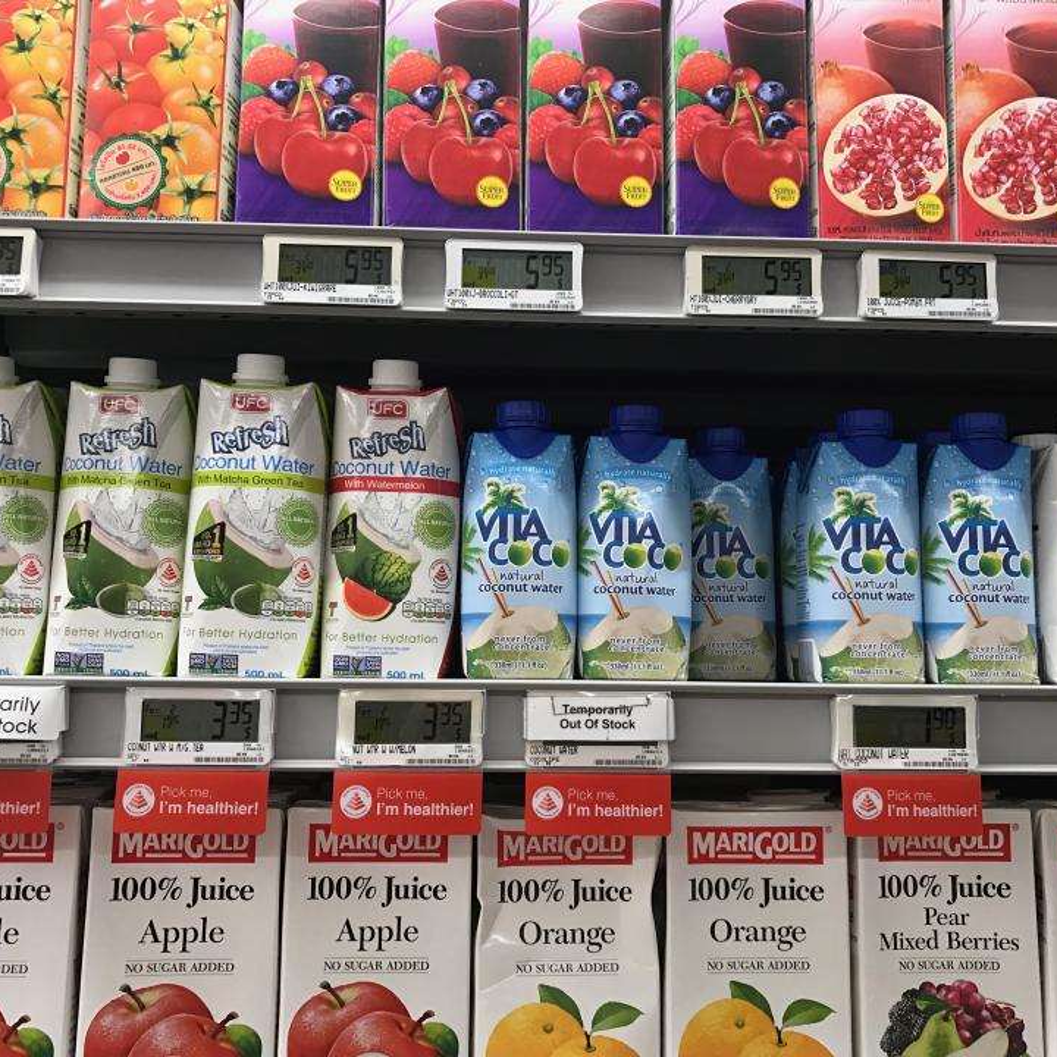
please estimate depth for the digital price label near [332, 270]
[inches] No need to be exact. around 33 inches
Between the digital price label near [332, 270] and the white coconut water carton near [254, 527], what's the distance? [inches] No need to be exact. around 6 inches
Estimate how far from the lens the white coconut water carton near [254, 527] is. [inches] No need to be exact. around 34 inches
depth from camera for the spot at pixel [184, 863]
[inches] No need to be exact. around 34 inches
Tell me how far into the scene the spot at pixel [723, 234] sits, measured from the camera. [inches] No need to be exact. around 34 inches
How far off is the spot at pixel [16, 116] from whoever took this picture? [inches] No need to be exact. around 34 inches
How far back from the lens is the spot at pixel [567, 783]? [inches] No need to be exact. around 32 inches
